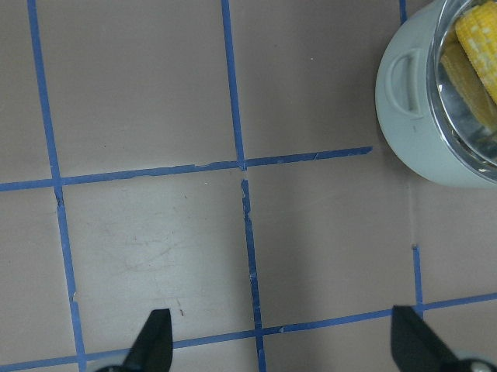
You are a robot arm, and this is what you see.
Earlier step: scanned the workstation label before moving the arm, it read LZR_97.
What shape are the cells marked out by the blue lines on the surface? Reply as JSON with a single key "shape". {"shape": "rectangle"}
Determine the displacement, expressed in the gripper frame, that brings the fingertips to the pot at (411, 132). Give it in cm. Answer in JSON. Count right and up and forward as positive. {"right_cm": 17.3, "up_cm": 9.4, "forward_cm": 26.3}
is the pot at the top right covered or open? open, no lid on
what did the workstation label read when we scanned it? The workstation label read LZR_97.
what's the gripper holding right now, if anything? nothing, it's empty
